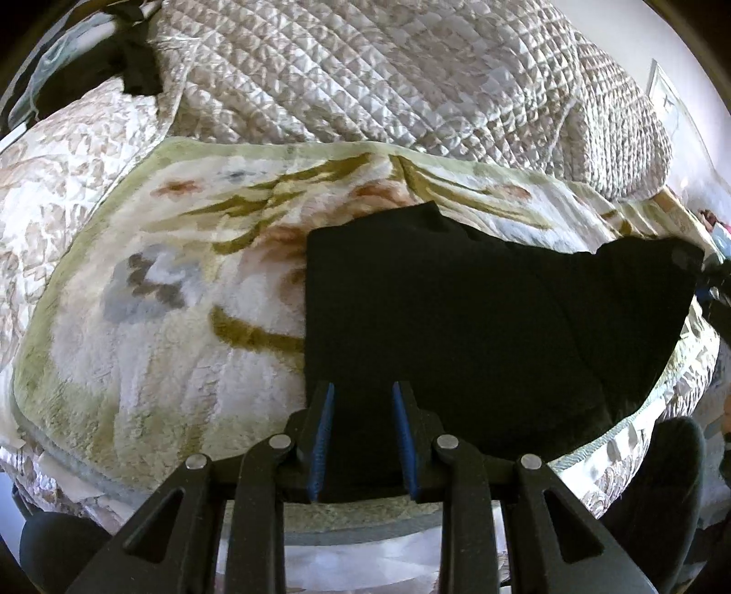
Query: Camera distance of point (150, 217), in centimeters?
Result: 21.8cm
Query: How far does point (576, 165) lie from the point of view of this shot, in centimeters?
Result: 47.0cm
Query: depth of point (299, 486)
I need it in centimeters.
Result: 6.3cm
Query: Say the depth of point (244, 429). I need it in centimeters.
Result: 12.8cm
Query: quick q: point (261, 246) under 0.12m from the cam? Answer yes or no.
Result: no
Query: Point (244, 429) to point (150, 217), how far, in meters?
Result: 0.242m
